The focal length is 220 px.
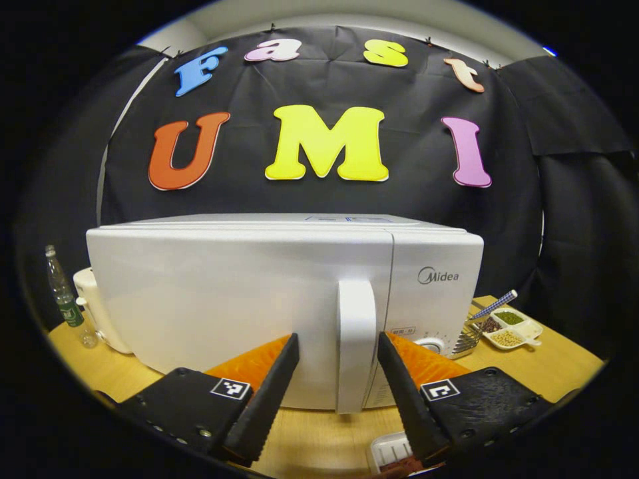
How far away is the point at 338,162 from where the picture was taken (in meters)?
0.543

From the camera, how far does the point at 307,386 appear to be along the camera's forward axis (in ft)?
0.451

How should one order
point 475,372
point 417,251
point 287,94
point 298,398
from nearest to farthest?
1. point 475,372
2. point 417,251
3. point 298,398
4. point 287,94

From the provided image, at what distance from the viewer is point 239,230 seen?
13.1 cm

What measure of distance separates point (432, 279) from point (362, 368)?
82 mm

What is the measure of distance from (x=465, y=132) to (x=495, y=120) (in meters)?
0.230

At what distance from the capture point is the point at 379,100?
0.523 metres

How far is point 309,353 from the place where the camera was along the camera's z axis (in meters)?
0.132

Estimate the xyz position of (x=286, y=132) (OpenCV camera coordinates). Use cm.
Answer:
(-10.2, -34.5, 53.4)

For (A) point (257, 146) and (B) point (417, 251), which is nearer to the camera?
(B) point (417, 251)

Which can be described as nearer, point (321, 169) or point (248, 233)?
point (248, 233)

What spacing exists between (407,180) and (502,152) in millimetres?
448

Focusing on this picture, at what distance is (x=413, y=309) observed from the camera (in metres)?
0.126

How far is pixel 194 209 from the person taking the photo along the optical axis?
530mm

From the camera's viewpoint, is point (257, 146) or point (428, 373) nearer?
point (428, 373)

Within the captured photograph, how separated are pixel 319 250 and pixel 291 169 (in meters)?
0.480

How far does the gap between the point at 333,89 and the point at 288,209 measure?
47.1 centimetres

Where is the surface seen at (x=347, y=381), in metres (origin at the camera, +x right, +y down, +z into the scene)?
(0.016, 0.113, 0.117)

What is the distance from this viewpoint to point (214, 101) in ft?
1.668

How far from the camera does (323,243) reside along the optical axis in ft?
0.399

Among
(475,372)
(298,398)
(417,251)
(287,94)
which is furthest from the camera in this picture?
(287,94)

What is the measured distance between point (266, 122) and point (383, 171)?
0.381 metres

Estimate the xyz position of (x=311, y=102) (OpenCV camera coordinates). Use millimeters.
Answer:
(-38, -479, 526)
